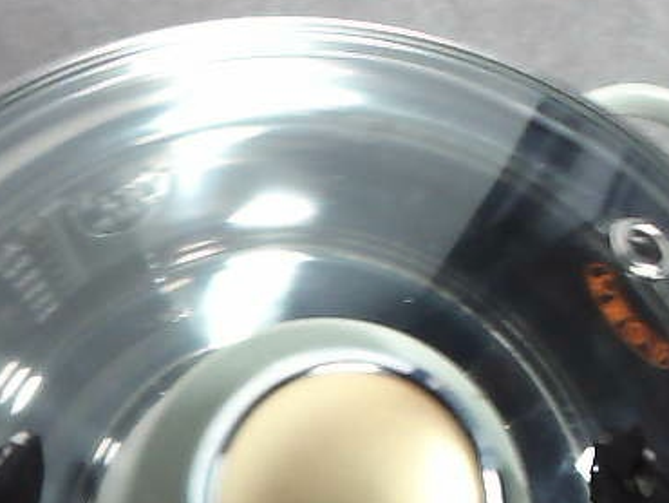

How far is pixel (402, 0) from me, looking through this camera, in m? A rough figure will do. 0.39 m
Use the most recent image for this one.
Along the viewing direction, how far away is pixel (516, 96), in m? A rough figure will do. 0.21 m
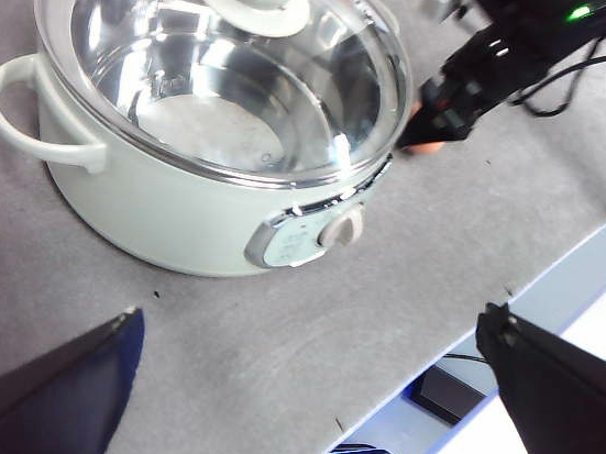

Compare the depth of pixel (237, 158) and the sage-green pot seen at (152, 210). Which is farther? pixel (237, 158)
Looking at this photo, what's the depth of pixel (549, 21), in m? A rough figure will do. 0.35 m
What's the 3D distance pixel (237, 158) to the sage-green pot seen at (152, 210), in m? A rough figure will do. 0.15 m
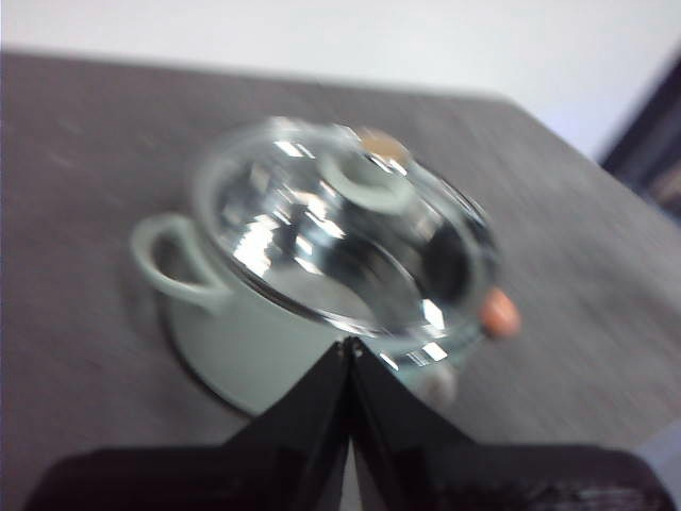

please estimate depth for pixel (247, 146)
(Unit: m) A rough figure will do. 0.37 m
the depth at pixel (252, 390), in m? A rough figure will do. 0.32 m
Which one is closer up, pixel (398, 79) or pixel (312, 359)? pixel (312, 359)
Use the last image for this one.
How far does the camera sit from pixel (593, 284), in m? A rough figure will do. 0.67 m
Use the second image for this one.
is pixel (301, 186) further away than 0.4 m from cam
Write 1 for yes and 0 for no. 0
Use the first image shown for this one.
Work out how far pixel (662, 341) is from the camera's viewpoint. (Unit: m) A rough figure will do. 0.21 m
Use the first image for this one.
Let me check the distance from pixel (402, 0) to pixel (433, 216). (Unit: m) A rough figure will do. 0.20 m
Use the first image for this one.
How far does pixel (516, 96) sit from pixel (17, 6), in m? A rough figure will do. 0.25 m
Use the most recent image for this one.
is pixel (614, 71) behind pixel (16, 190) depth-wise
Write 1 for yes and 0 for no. 1
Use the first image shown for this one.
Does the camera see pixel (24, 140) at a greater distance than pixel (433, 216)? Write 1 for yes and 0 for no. 0
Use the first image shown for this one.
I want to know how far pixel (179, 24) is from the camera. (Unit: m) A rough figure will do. 0.37 m
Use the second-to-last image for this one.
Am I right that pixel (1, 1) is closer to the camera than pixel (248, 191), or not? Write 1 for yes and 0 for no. 0
